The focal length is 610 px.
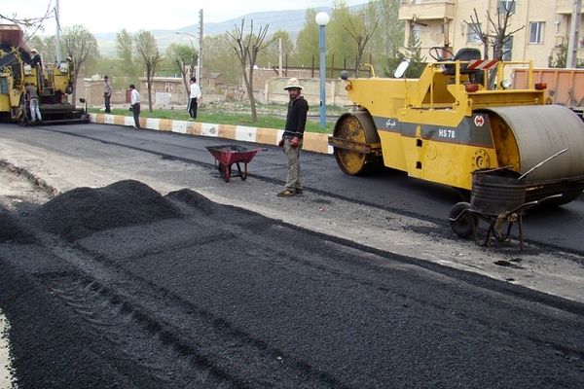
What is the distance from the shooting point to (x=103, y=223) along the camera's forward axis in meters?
6.67

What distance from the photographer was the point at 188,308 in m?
4.58

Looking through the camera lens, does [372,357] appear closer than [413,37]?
Yes

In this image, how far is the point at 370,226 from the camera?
7.45 m

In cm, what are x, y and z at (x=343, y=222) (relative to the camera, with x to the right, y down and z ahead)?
(64, 35, 762)

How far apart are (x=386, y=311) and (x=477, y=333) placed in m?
0.65

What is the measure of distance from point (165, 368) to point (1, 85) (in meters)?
19.6

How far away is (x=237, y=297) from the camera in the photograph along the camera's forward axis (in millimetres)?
4762

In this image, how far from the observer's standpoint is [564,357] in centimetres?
392

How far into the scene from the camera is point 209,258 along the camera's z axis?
5.70 m

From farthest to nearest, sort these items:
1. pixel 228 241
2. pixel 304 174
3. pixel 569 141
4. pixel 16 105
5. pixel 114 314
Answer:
pixel 16 105, pixel 304 174, pixel 569 141, pixel 228 241, pixel 114 314

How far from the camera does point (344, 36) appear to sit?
66750 mm

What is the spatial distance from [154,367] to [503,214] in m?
4.01

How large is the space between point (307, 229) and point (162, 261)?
2084 millimetres

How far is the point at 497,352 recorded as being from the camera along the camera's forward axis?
12.9ft

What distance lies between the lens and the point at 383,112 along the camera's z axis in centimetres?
973

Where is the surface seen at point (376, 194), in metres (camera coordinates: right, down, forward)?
(1.28, -0.01, 9.30)

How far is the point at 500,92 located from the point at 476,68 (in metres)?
0.79

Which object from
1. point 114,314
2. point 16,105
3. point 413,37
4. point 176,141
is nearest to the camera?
point 114,314

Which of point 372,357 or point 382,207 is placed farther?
point 382,207

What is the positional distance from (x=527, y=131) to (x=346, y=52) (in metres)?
61.9

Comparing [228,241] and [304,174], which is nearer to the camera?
[228,241]

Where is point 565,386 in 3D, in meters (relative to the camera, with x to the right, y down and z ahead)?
(1.59, 1.11, 3.55)
